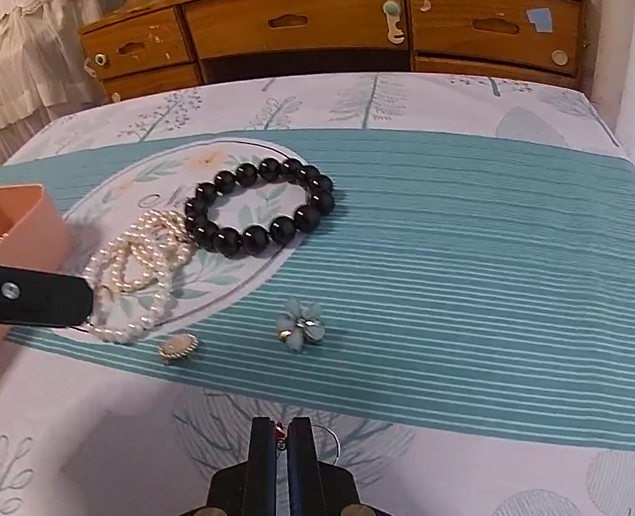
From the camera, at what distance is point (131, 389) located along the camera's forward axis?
18.1cm

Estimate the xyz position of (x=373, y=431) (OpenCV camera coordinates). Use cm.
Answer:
(2.2, 6.5, 15.4)

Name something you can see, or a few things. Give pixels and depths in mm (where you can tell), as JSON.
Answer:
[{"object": "small red earring", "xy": [279, 440]}, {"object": "pink box", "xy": [30, 236], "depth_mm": 235}]

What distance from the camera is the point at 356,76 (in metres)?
0.420

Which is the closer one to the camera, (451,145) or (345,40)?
(451,145)

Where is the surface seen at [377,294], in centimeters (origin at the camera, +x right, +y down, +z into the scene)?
(2.8, 1.7, 20.4)

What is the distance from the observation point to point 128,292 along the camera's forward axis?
230 mm

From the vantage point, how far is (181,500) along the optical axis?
0.459 ft

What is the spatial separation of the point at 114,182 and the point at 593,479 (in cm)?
37.5

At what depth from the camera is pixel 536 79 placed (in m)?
0.740

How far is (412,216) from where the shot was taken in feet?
0.800

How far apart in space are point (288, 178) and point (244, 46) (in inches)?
30.11

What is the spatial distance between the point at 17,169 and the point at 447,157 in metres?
0.463

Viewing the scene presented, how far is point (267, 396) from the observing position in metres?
0.171

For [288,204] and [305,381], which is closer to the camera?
[305,381]

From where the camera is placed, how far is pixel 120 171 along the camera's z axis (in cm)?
34.5

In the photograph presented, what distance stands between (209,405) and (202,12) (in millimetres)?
952

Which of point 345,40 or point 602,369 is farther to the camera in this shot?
point 345,40
